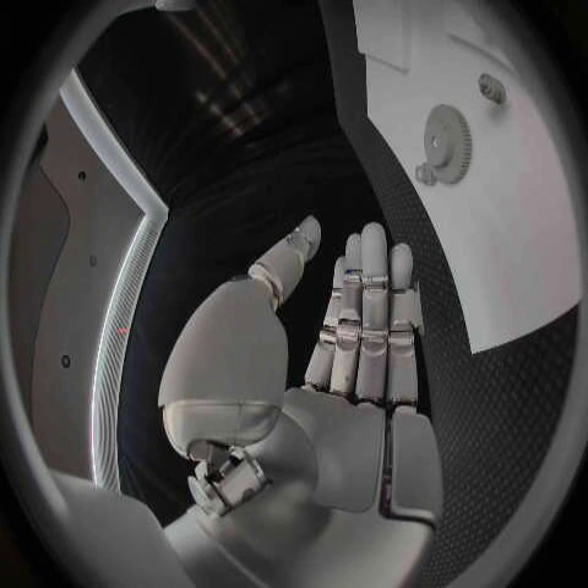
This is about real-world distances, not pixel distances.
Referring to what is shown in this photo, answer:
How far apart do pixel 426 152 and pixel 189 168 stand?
1581mm

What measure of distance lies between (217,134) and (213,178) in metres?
0.341

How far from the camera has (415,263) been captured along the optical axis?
0.210m

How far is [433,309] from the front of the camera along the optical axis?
0.182 m

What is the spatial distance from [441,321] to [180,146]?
1587 millimetres

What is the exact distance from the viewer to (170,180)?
108.6 cm

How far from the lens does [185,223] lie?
1157 mm

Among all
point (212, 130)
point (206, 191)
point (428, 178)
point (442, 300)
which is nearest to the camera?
point (428, 178)

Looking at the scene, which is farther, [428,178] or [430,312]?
[430,312]

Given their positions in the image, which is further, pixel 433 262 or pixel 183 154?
pixel 183 154

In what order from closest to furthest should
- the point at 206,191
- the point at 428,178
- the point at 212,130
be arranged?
the point at 428,178
the point at 212,130
the point at 206,191

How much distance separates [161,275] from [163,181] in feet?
2.185

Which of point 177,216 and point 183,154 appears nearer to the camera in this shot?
point 183,154

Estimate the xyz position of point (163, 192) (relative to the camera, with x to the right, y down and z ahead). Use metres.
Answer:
(-1.230, -0.759, 1.148)

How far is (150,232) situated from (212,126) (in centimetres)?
91.2

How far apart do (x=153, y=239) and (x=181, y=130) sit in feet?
2.669

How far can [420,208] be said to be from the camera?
16.6cm

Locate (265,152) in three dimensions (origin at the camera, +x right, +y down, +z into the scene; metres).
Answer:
(-0.230, -0.841, 1.051)

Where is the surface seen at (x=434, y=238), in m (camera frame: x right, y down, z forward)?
(0.162, -0.054, 0.153)

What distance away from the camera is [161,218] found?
119.7 cm

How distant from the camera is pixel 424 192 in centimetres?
14.6

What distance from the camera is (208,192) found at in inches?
45.89

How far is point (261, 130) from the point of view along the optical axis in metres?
0.996
